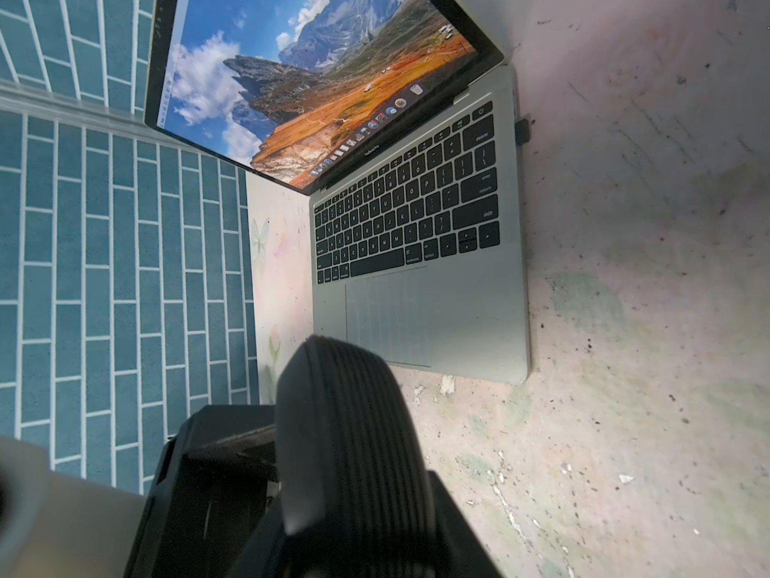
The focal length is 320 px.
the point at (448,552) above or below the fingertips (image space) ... below
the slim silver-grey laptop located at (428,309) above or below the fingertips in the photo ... above
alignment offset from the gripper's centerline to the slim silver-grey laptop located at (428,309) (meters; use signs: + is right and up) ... (0.07, -0.05)
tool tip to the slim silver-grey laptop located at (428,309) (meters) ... 0.21
